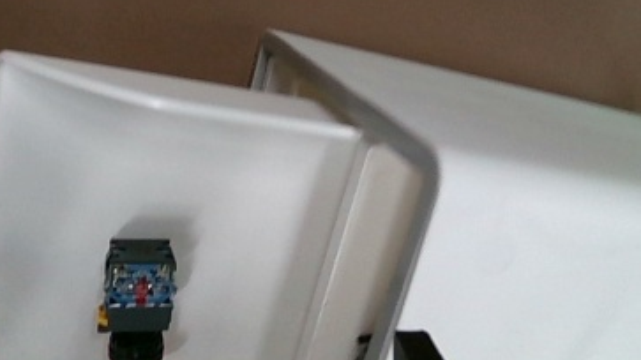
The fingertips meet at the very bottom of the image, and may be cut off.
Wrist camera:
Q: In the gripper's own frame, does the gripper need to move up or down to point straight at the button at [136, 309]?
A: Move down.
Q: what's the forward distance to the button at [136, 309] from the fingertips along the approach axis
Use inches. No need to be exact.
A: Estimated 7 inches.
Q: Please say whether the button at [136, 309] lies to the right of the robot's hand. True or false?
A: false
